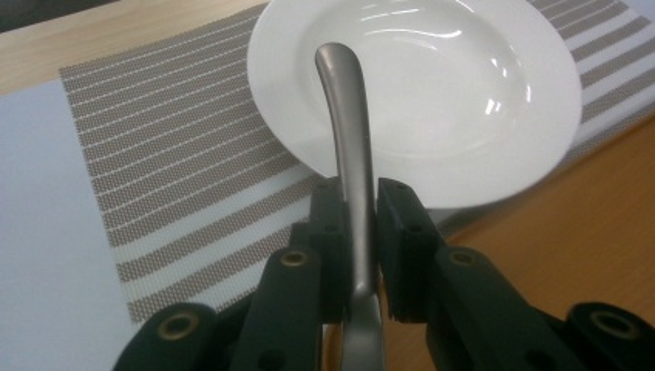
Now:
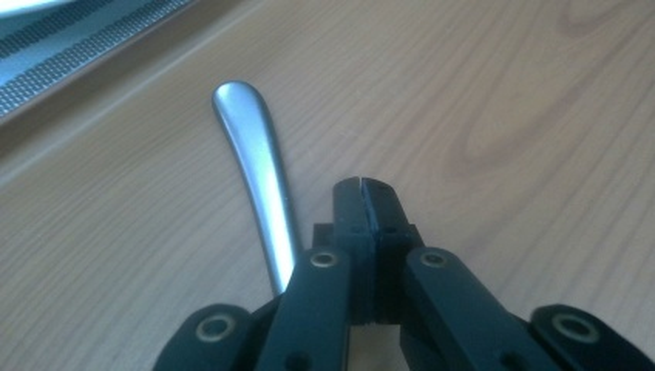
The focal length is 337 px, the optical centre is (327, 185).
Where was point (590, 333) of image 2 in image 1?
on the gripper
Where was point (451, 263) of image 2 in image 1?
on the gripper
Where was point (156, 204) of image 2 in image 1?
hidden
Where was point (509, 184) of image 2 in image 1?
out of view
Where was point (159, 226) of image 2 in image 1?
hidden
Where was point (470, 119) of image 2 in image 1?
out of view
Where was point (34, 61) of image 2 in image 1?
hidden
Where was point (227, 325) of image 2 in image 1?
on the gripper
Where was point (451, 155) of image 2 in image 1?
out of view
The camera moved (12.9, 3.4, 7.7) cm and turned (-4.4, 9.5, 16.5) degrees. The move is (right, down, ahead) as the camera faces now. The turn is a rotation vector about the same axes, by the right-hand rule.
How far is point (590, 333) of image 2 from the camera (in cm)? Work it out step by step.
In image 1: it moves with the camera, so can't triangulate
Depth by eye ≈ 5.5 cm
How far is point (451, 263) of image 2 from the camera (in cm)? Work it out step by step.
In image 1: it moves with the camera, so can't triangulate
Depth by eye ≈ 7.0 cm
